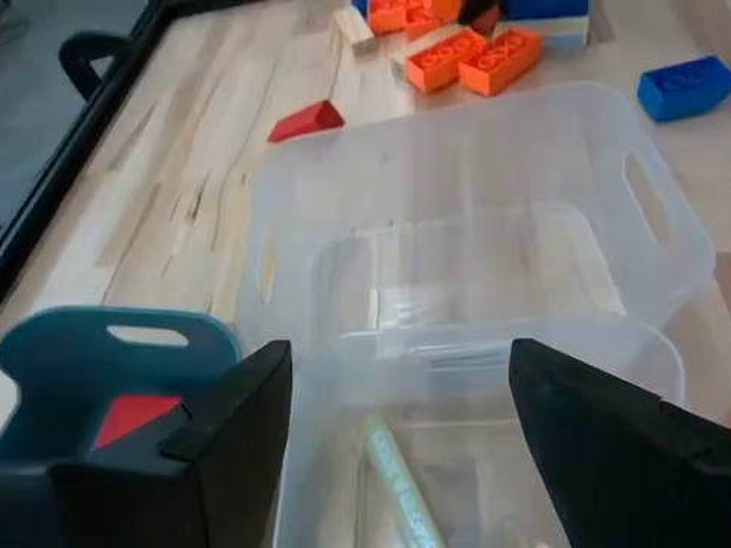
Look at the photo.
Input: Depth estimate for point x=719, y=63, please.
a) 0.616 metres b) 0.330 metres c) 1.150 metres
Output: b
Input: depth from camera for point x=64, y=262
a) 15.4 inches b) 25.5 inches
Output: a
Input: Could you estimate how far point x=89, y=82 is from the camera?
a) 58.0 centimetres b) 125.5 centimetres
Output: a
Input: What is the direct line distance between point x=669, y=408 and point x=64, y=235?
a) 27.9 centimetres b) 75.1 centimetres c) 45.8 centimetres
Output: c
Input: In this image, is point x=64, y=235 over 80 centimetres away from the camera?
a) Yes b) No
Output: b
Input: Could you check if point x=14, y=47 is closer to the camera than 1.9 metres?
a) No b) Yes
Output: a
